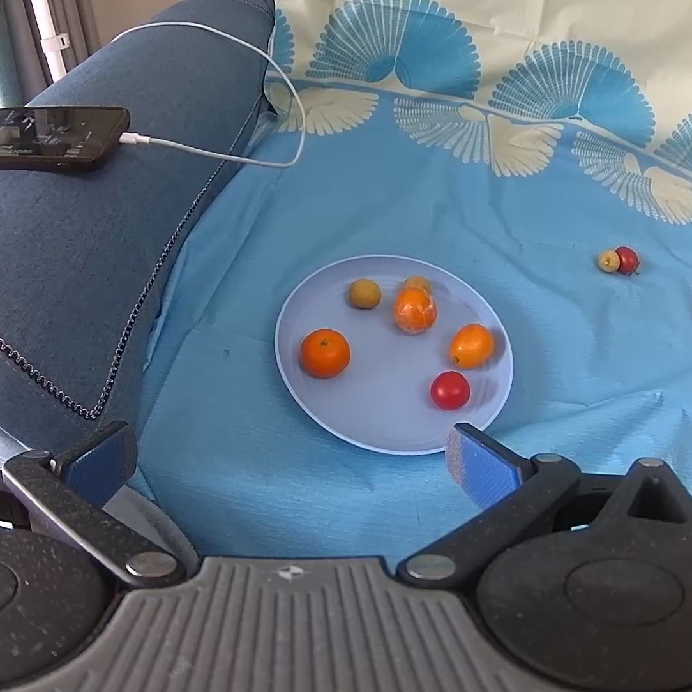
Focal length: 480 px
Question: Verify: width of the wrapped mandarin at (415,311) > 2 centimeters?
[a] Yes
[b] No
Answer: a

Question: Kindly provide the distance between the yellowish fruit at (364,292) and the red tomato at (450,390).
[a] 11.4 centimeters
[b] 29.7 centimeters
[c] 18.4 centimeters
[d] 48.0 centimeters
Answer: a

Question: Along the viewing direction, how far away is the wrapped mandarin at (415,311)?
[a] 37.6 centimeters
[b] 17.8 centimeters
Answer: a

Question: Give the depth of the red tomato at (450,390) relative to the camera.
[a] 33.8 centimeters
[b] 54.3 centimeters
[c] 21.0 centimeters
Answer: a

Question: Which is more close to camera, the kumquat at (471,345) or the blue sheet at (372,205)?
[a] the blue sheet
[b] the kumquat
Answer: b

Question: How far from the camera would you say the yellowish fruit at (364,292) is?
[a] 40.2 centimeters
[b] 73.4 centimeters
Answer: a

